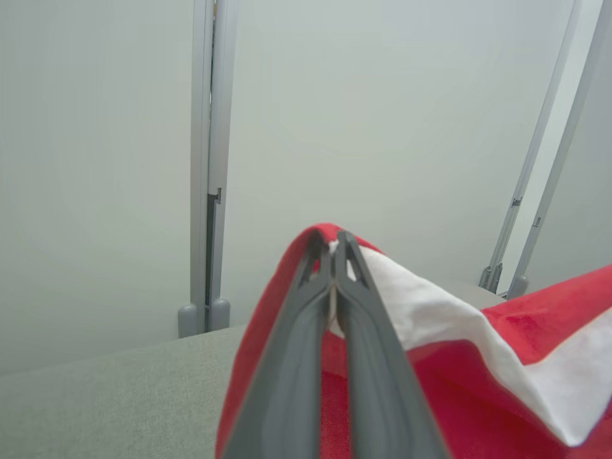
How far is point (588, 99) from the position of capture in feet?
2.80

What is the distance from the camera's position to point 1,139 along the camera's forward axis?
48.2cm

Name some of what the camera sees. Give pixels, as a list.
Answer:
- garment [570, 357]

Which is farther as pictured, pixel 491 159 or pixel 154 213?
pixel 491 159

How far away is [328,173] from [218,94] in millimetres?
281

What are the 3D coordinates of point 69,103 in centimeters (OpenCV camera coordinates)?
(-36.1, -19.3, 49.8)

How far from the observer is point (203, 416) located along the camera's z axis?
311mm

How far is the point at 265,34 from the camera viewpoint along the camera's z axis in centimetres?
57.2

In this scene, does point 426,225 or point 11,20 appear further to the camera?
point 426,225

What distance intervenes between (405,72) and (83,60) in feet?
2.04

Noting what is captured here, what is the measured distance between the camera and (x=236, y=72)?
57.9cm

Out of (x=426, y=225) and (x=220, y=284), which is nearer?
(x=220, y=284)

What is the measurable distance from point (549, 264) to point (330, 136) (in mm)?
878

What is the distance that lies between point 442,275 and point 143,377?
93.5 cm

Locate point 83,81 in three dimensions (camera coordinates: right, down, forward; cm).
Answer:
(-33.9, -22.7, 49.6)

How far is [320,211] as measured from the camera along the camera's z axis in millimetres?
754

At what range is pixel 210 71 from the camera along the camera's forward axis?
56.4 centimetres

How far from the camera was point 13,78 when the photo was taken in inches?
18.16
